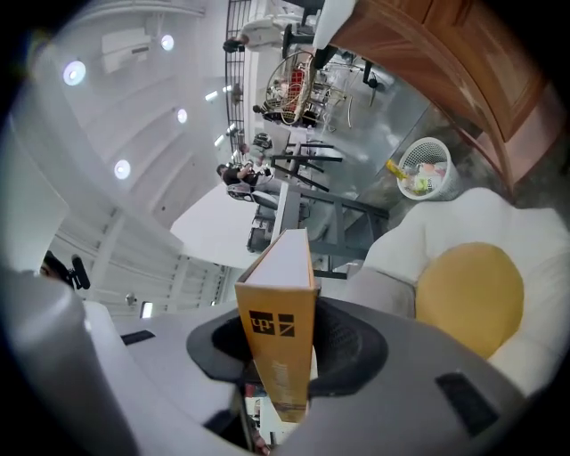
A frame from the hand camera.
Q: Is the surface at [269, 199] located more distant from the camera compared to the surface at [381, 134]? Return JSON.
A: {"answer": true}
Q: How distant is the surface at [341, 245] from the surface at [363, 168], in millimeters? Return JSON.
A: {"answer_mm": 569}
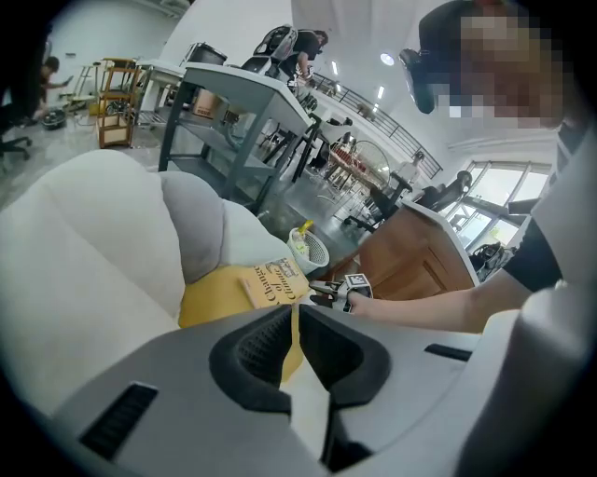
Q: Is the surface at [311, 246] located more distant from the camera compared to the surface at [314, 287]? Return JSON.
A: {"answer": true}
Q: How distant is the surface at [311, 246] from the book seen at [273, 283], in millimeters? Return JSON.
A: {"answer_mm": 576}
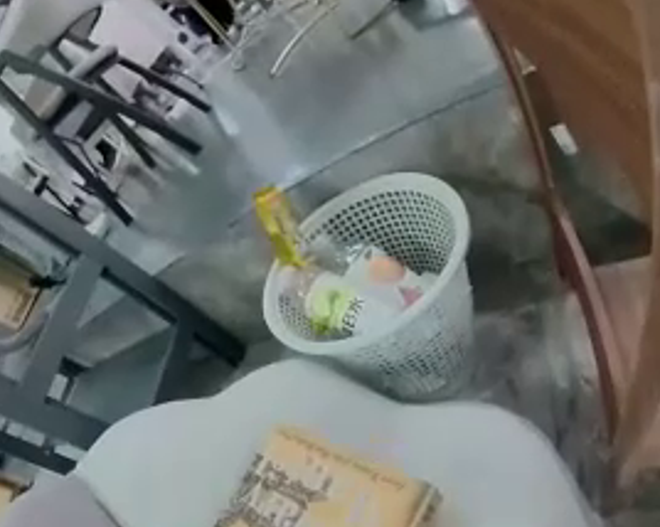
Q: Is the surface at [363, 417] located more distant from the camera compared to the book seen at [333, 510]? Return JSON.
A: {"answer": true}
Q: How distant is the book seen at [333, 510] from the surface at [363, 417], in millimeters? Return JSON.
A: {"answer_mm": 130}
